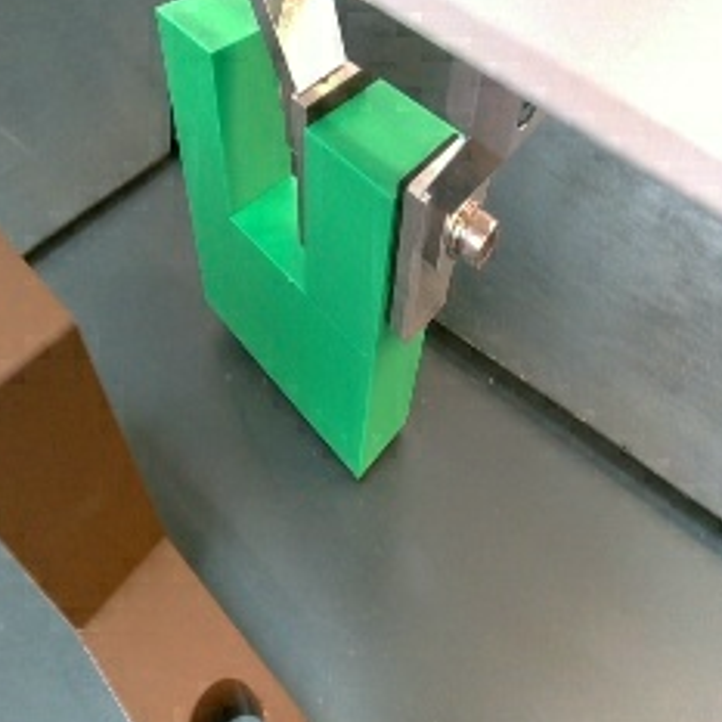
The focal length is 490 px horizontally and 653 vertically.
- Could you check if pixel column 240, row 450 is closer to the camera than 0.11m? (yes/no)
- no
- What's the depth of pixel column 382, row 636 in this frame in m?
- 0.165m
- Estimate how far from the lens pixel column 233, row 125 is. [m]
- 0.166m
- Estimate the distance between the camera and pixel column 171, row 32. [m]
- 0.159m
